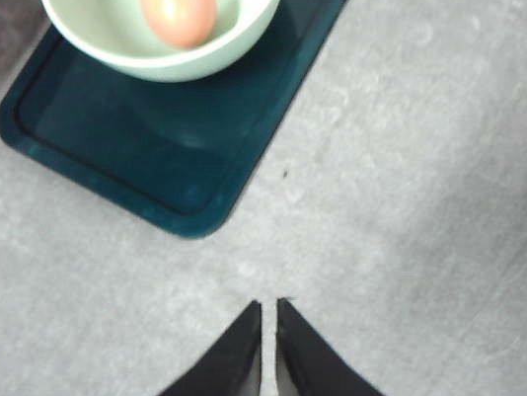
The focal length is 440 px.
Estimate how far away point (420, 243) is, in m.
0.246
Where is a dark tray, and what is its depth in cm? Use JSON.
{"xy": [171, 151], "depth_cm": 26.7}
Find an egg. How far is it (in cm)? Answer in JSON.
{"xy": [177, 0], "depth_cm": 24.2}
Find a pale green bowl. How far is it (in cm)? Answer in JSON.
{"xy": [94, 6], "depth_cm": 25.7}
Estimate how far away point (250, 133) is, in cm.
26.3
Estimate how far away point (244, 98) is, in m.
0.269
